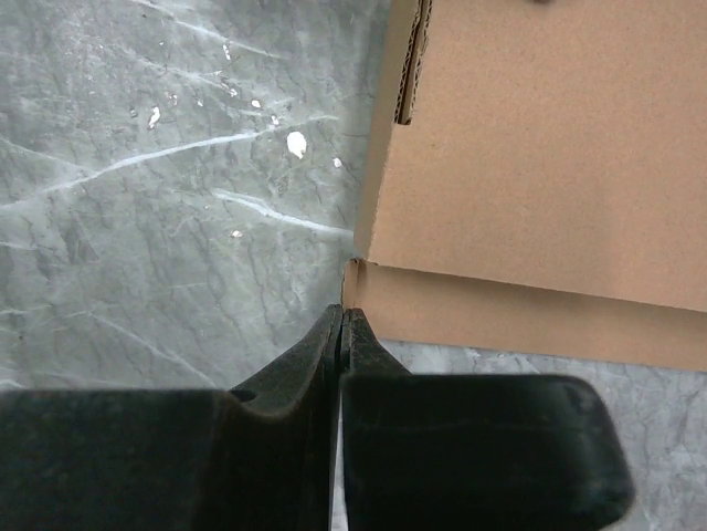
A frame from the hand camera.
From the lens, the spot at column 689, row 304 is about 6 inches away.
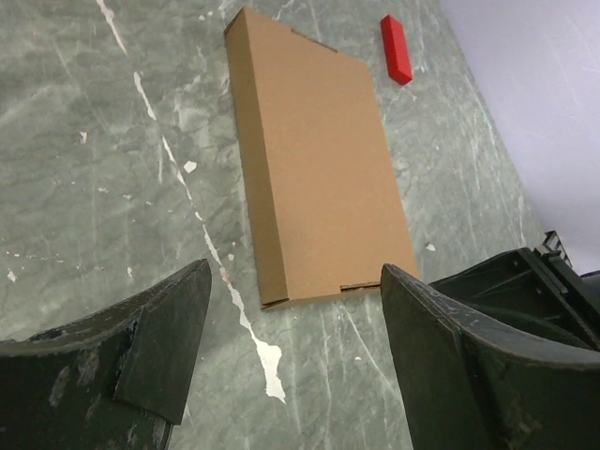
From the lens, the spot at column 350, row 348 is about 10 inches away.
